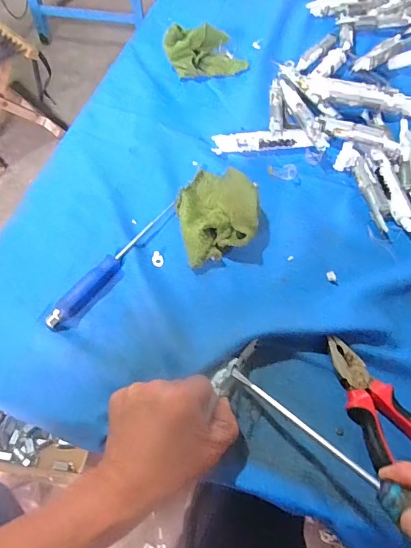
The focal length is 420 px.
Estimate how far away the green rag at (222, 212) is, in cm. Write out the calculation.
Edge pixels: (200, 170), (199, 267)
Actual size ≈ 10.8 cm
Size in pixels = √((200 − 199)² + (267 − 170)²) = 97 px
Depth = focal length × actual size / size in pixels = 420 × 10.8 / 97 = 46.8 cm
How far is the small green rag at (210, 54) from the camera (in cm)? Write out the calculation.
Edge pixels: (169, 61), (247, 62)
Actual size ≈ 11.1 cm
Size in pixels = √((247 − 169)² + (62 − 61)²) = 78 px
Depth = focal length × actual size / size in pixels = 420 × 11.1 / 78 = 59.8 cm
